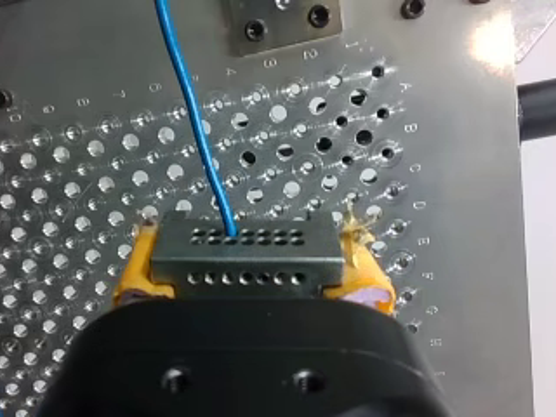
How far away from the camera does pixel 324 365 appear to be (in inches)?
2.97

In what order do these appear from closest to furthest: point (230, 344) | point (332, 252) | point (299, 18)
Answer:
point (230, 344)
point (332, 252)
point (299, 18)

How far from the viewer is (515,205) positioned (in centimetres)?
29.3

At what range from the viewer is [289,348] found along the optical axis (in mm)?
79

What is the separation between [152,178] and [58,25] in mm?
91

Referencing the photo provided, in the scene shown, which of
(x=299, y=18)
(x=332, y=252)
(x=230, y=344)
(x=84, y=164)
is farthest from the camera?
(x=84, y=164)

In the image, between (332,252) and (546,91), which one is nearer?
(332,252)

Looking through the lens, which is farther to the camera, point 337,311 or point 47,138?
point 47,138

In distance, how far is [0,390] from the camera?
0.327 metres

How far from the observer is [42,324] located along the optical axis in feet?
1.034

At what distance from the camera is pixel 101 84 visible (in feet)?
0.899

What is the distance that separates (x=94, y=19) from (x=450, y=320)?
259 millimetres

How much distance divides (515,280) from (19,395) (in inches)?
12.24

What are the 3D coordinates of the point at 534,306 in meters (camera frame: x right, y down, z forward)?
(0.153, 0.059, 0.322)

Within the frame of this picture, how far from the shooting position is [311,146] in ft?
0.931

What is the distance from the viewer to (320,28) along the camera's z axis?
0.259m

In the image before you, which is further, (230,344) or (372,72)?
(372,72)

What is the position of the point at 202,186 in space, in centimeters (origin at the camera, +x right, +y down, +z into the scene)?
(-4.2, -1.2, 29.1)

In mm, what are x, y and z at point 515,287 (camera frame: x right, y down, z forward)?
(134, 45, 306)

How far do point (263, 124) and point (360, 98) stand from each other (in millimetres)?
54

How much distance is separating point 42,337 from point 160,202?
119 millimetres

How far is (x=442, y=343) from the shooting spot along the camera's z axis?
31.9 cm

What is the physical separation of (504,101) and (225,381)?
253 millimetres
